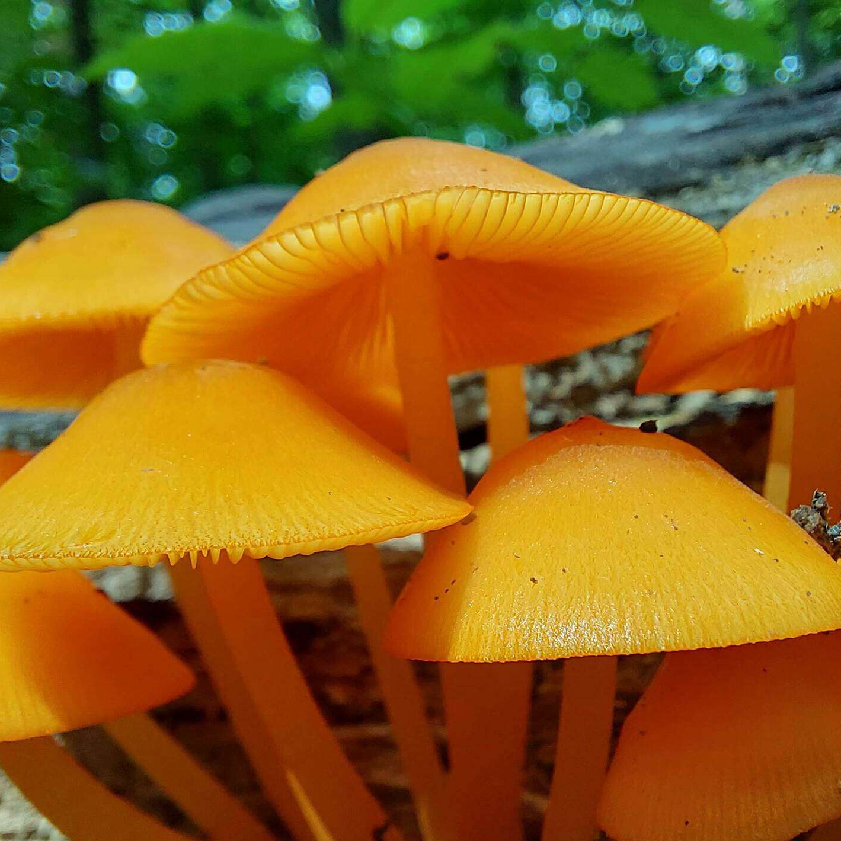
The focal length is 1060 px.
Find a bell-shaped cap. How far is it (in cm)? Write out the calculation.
Location: (464, 250)
Edges: (163, 309), (716, 240)
Size in pixels = √((716 − 163)² + (309 − 240)²) = 557 px
True size ≈ 3.5 cm
Depth = focal length × true size ÷ size in pixels = 1060 × 3.5 ÷ 557 = 6.7 cm
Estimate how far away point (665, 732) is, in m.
0.06
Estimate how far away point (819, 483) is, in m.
0.07
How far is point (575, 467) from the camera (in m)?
0.06
